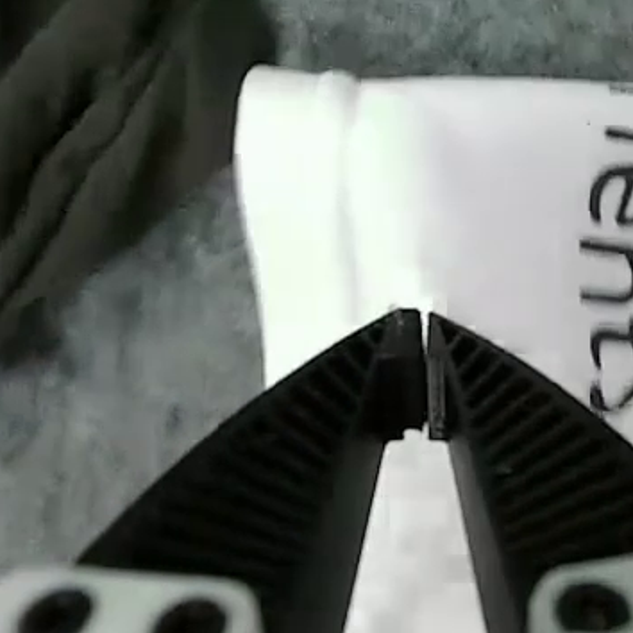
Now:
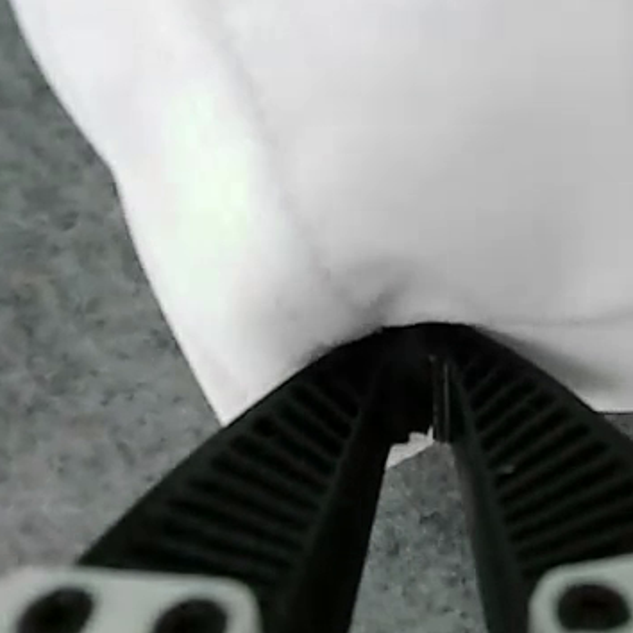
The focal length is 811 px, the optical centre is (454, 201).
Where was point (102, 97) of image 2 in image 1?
hidden
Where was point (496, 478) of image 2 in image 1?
on the gripper
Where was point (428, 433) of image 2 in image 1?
on the gripper
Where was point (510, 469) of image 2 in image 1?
on the gripper
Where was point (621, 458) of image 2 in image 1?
on the gripper
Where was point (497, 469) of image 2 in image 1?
on the gripper
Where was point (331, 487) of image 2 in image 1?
on the gripper
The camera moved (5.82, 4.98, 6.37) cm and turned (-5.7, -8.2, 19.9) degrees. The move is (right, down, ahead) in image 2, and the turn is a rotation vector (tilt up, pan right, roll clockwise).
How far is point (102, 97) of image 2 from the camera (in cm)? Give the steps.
In image 1: hidden, so can't triangulate
Estimated depth: about 10.7 cm
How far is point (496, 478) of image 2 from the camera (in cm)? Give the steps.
In image 1: it moves with the camera, so can't triangulate
Estimated depth: about 9.1 cm
